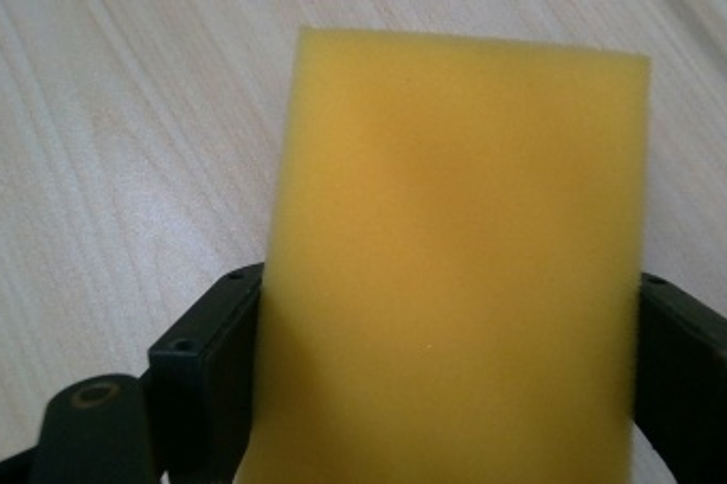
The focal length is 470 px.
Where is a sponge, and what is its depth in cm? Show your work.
Pixel: (453, 278)
Opposite edges: (265, 268), (635, 288)
Apparent span = √((635 - 265)² + (288 - 268)²) = 371 px
Real span ≈ 6.8 cm
Depth = focal length · real span / apparent span = 470 · 6.8 / 371 = 8.6 cm
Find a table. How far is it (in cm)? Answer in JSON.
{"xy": [101, 160], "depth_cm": 12.3}
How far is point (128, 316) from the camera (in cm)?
11.7
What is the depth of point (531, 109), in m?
0.083
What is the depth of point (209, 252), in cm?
11.9
